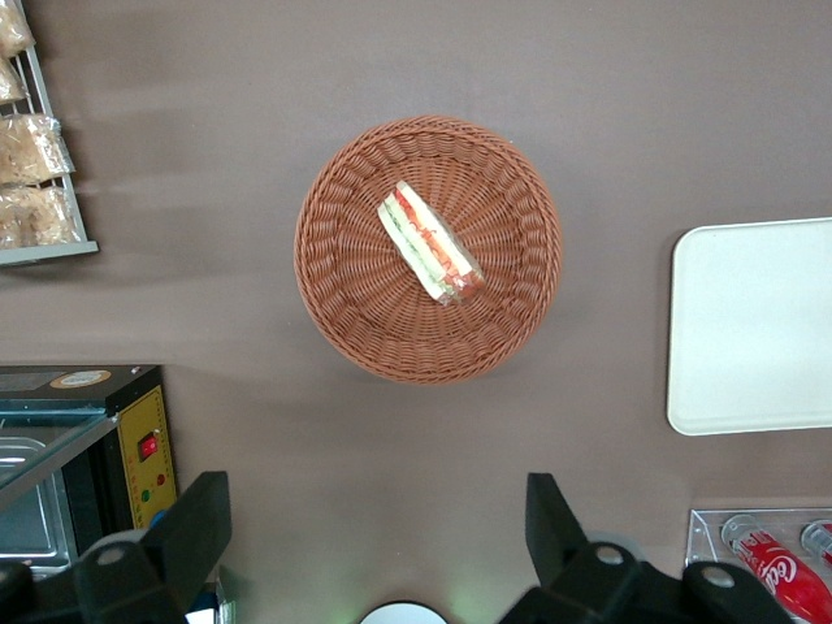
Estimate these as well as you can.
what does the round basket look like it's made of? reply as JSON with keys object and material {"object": "round basket", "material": "woven wicker"}
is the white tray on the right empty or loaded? The white tray is empty.
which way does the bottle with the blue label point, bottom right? label's red, not blue
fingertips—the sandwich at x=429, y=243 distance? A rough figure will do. 14 inches
